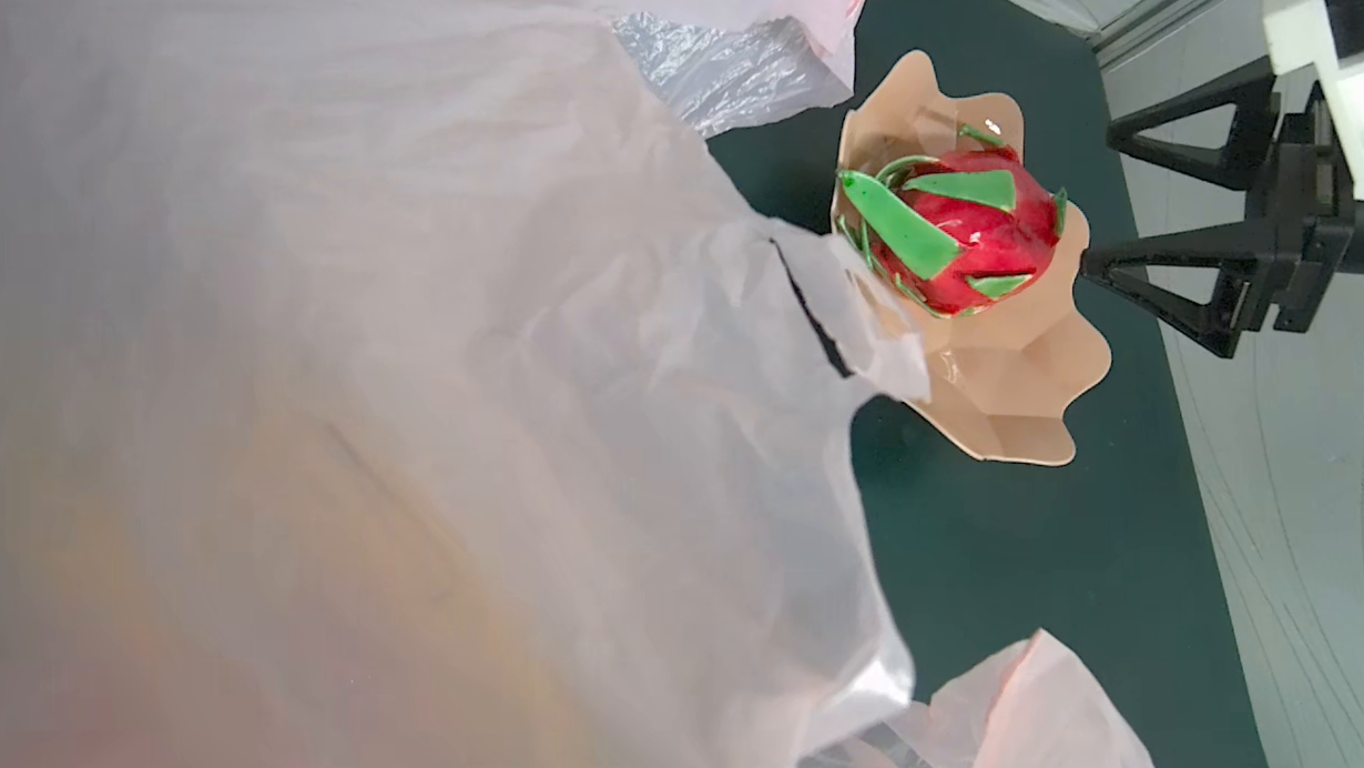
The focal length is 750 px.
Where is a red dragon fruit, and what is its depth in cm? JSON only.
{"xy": [962, 222], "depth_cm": 42.4}
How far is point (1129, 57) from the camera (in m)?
0.762
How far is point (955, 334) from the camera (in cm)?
48.7
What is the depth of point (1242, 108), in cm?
36.9
